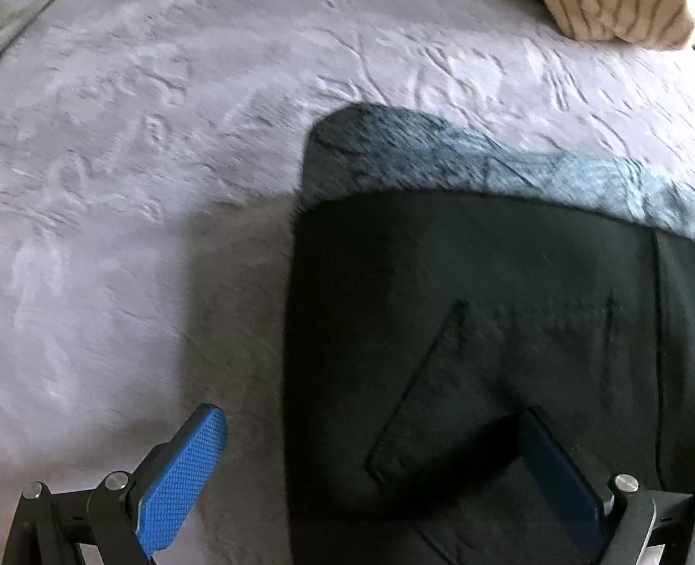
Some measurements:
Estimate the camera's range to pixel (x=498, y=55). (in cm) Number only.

18.7

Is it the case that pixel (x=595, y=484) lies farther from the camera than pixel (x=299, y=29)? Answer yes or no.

No.

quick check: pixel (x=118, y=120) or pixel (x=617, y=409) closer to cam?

pixel (x=617, y=409)

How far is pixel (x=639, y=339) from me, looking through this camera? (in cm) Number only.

12.7

